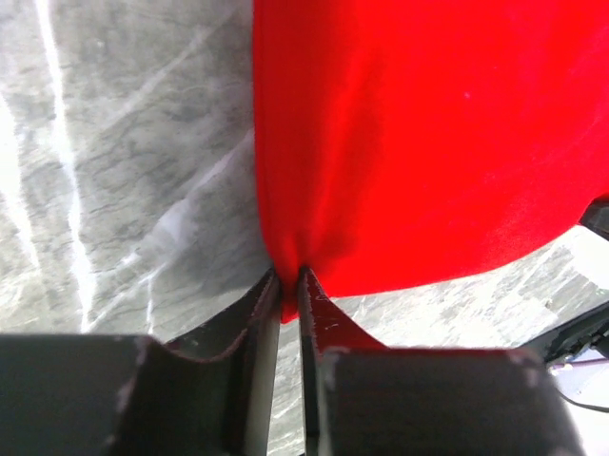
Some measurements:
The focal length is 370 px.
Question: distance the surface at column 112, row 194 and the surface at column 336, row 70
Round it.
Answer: 7 cm

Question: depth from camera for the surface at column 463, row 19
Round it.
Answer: 11 cm from the camera.

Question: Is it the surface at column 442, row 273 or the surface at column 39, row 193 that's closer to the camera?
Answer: the surface at column 39, row 193

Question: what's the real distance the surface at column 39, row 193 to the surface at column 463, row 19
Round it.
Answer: Straight line: 13 cm.

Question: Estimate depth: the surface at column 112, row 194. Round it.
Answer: Roughly 10 cm.

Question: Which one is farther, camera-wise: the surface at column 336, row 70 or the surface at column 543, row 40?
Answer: Farther: the surface at column 543, row 40

